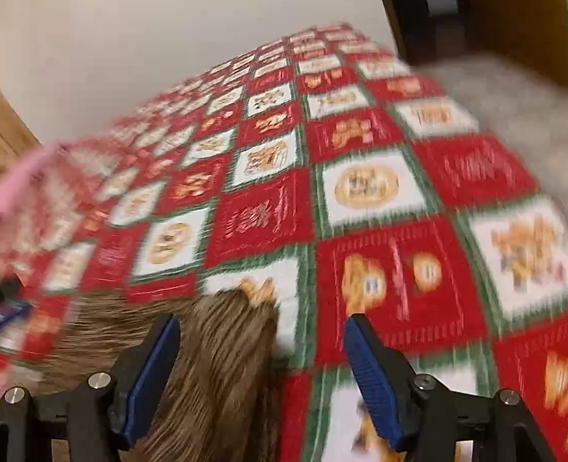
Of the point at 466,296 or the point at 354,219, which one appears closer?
the point at 466,296

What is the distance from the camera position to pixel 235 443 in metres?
0.121

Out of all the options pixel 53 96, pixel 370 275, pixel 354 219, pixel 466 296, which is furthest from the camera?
pixel 53 96

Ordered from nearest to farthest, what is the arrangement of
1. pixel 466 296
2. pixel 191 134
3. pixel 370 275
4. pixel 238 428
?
pixel 238 428 → pixel 466 296 → pixel 370 275 → pixel 191 134

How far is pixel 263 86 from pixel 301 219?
0.381 meters

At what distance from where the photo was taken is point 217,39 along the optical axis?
5.384 feet

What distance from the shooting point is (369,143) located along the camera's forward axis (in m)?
0.277

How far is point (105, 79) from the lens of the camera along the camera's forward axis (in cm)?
167.8

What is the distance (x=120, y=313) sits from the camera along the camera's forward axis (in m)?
0.240

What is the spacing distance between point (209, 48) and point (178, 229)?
5.983ft

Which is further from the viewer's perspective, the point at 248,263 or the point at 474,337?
the point at 248,263

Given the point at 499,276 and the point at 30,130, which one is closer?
the point at 499,276

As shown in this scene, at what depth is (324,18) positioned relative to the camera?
5.215ft

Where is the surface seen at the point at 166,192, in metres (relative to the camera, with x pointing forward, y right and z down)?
(0.374, -0.148, -0.050)

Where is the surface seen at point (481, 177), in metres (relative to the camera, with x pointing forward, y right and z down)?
(0.200, 0.151, -0.041)

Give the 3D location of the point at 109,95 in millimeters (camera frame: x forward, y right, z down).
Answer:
(1758, -1184, -946)

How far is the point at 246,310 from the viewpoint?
18.7 centimetres

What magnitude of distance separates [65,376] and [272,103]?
1.435 feet

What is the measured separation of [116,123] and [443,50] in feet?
7.735

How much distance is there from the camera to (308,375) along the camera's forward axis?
0.151 m

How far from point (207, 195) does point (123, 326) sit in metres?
0.163

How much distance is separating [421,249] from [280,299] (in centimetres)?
9.4

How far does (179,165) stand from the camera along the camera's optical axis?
0.421m
